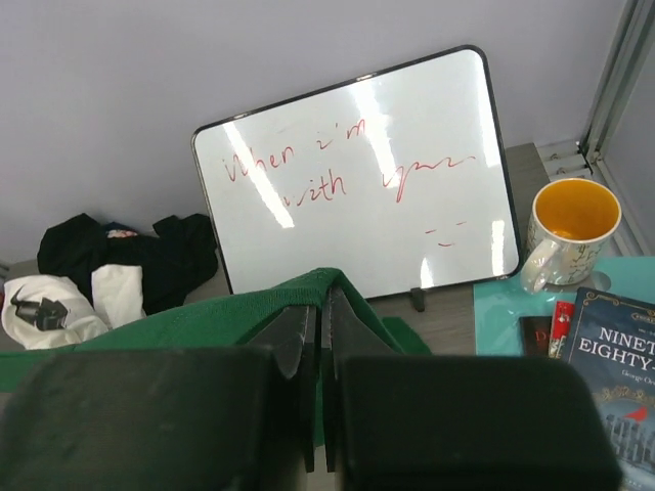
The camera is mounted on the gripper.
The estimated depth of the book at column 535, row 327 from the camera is 49.5 centimetres.
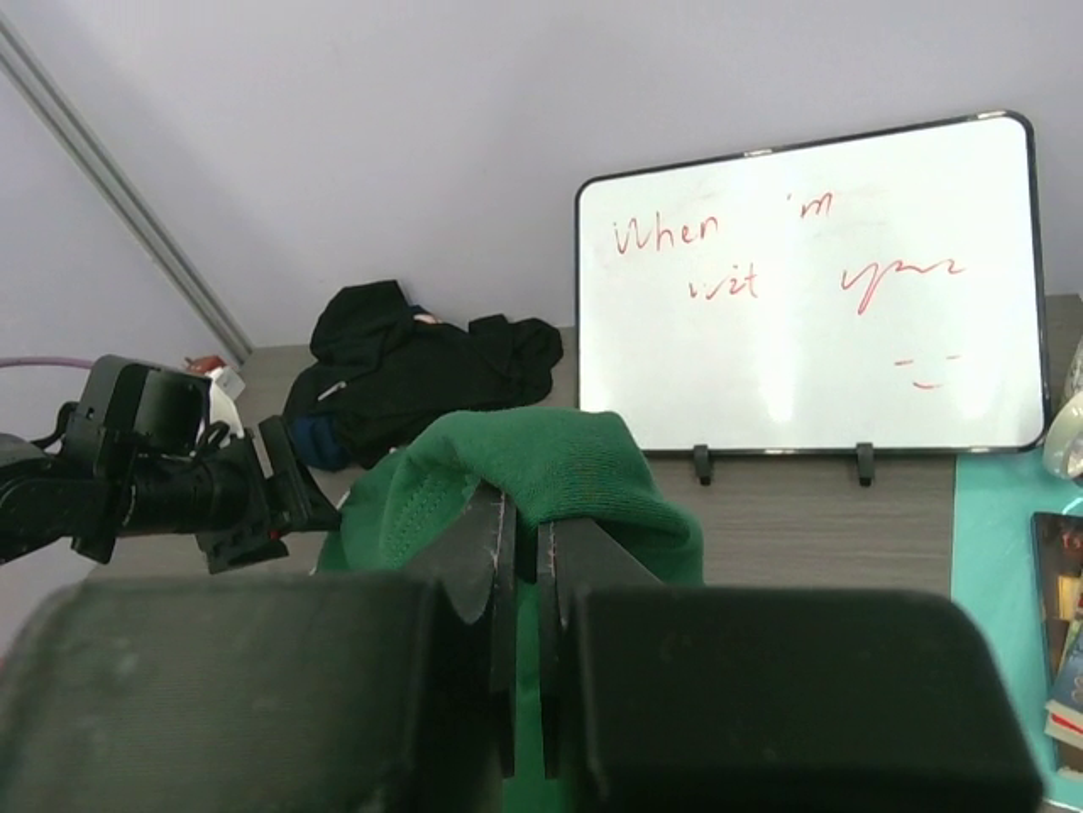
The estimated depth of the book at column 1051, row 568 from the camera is 49.5 centimetres.
